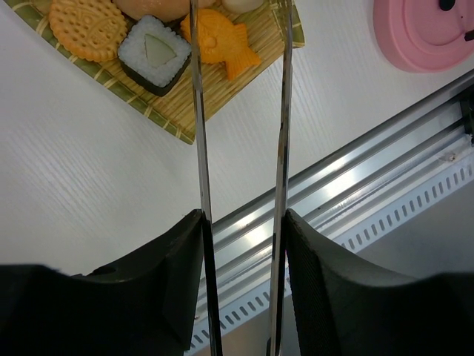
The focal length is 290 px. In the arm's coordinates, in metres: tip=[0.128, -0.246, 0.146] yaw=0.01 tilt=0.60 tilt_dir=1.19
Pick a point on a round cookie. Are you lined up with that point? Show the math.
Round cookie: pixel (89, 27)
Spot straight below the gripper: (208, 155)
Error right in the image ≈ -0.080 m
Error up in the image ≈ 0.101 m
Image right, in the arm's axes = (cos(yaw), sin(yaw)) = (cos(0.01), sin(0.01)) = (1.000, 0.010)
Image up, in the arm's axes = (-sin(yaw), cos(yaw)) = (-0.010, 1.000)
Move = error right × image right + error up × image up = -0.080 × (1.000, 0.010) + 0.101 × (-0.010, 1.000) = (-0.081, 0.100) m
Target = tip + move = (0.128, -0.246) + (-0.081, 0.100) = (0.047, -0.146) m
Distance to move = √((-0.081)² + 0.100²) = 0.129 m
Lined up (within 0.02 m)? 0.129 ≥ 0.02, so no
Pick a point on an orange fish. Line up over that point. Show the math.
Orange fish: pixel (223, 40)
Spot straight below the gripper: (208, 155)
Error right in the image ≈ 0.009 m
Error up in the image ≈ 0.095 m
Image right, in the arm's axes = (cos(yaw), sin(yaw)) = (cos(0.01), sin(0.01)) = (1.000, 0.010)
Image up, in the arm's axes = (-sin(yaw), cos(yaw)) = (-0.010, 1.000)
Move = error right × image right + error up × image up = 0.009 × (1.000, 0.010) + 0.095 × (-0.010, 1.000) = (0.008, 0.095) m
Target = tip + move = (0.128, -0.246) + (0.008, 0.095) = (0.136, -0.151) m
Distance to move = √(0.008² + 0.095²) = 0.095 m
Already lined up (within 0.02 m)? 0.095 ≥ 0.02, so no
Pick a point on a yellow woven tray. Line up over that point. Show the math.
Yellow woven tray: pixel (172, 111)
Spot straight below the gripper: (208, 155)
Error right in the image ≈ -0.032 m
Error up in the image ≈ 0.043 m
Image right, in the arm's axes = (cos(yaw), sin(yaw)) = (cos(0.01), sin(0.01)) = (1.000, 0.010)
Image up, in the arm's axes = (-sin(yaw), cos(yaw)) = (-0.010, 1.000)
Move = error right × image right + error up × image up = -0.032 × (1.000, 0.010) + 0.043 × (-0.010, 1.000) = (-0.032, 0.043) m
Target = tip + move = (0.128, -0.246) + (-0.032, 0.043) = (0.096, -0.203) m
Distance to move = √((-0.032)² + 0.043²) = 0.054 m
Already lined up (within 0.02 m)? 0.054 ≥ 0.02, so no
